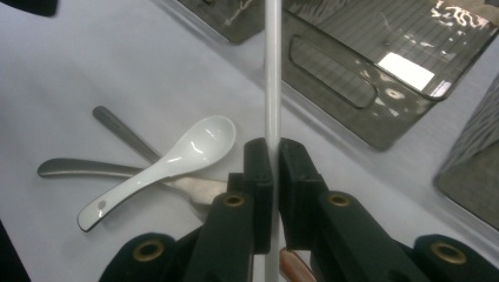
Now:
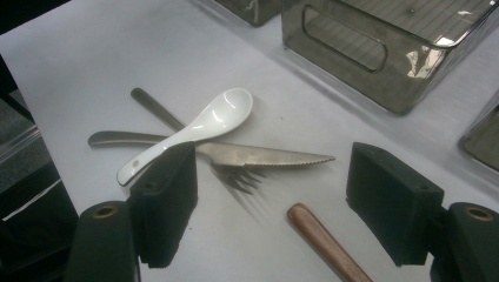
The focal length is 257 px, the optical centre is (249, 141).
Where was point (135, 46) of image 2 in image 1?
[98, 55]
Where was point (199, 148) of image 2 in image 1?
[176, 184]
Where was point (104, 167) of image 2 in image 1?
[59, 203]
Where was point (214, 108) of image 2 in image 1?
[193, 138]
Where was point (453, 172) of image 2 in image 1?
[430, 210]
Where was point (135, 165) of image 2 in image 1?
[102, 205]
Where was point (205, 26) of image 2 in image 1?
[179, 38]
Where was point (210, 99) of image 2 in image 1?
[186, 124]
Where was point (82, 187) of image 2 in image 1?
[30, 229]
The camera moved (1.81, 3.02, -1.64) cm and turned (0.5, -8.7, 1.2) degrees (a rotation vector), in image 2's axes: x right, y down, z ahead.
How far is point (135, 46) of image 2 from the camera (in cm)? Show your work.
Match in image 1: (98, 55)
Lens distortion: small
With the camera's turn undone = (98, 55) rotated by (-0.5, 8.7, -1.2) degrees = (145, 66)
Shift in y = 66 − 46 = 20 px
Pixels from centre = 66 − 141 = -75 px
Depth = (focal length × move down − pixels from centre × move ahead) / shift = (257 × 3.02 − (-75) × (-1.64)) / 20 = (776.14 − 123) / 20 = 653.14 / 20 = 32.7 cm
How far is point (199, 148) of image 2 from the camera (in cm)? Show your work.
Match in image 1: (176, 184)
Lens distortion: small
With the camera's turn undone = (176, 184) rotated by (-0.5, 8.7, -1.2) degrees = (218, 186)
Shift in y = 186 − 148 = 38 px
Pixels from centre = 186 − 141 = 45 px
Depth = (focal length × move down − pixels from centre × move ahead) / shift = (257 × 3.02 − 45 × (-1.64)) / 38 = (776.14 − (-73.8)) / 38 = 849.94 / 38 = 22.4 cm
